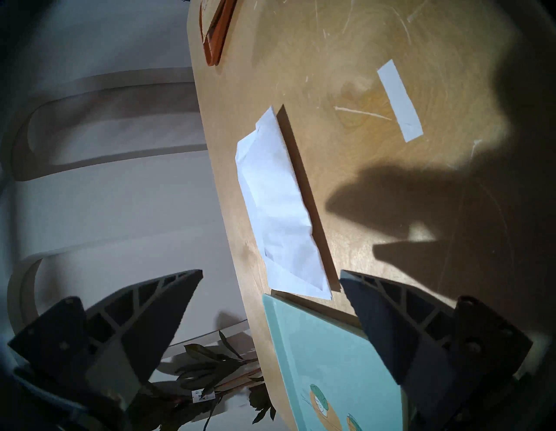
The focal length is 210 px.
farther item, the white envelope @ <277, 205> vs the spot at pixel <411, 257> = the white envelope @ <277, 205>
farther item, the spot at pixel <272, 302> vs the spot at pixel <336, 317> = the spot at pixel <272, 302>
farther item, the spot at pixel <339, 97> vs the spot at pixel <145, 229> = the spot at pixel <145, 229>
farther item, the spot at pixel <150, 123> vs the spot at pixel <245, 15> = the spot at pixel <150, 123>
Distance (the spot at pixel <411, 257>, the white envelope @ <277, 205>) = 11cm
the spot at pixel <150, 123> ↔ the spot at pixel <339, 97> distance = 195cm
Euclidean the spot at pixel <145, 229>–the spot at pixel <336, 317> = 142cm
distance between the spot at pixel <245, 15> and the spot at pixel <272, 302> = 40cm
